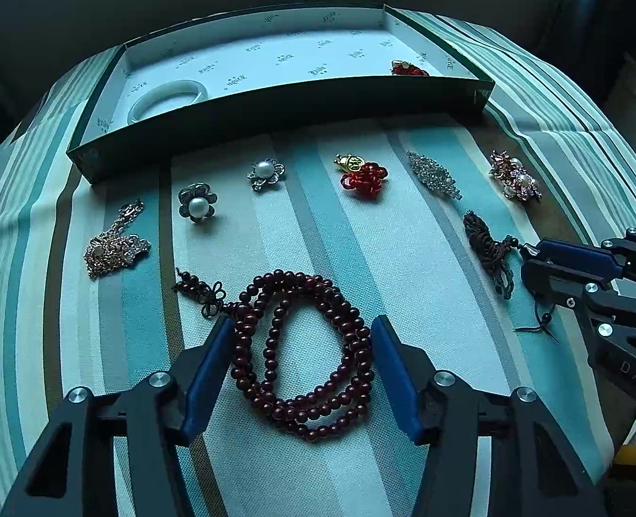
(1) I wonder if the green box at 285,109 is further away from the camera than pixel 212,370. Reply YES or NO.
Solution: YES
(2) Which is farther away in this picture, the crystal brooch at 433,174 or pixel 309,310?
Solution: the crystal brooch at 433,174
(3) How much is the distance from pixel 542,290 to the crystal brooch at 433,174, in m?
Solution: 0.094 m
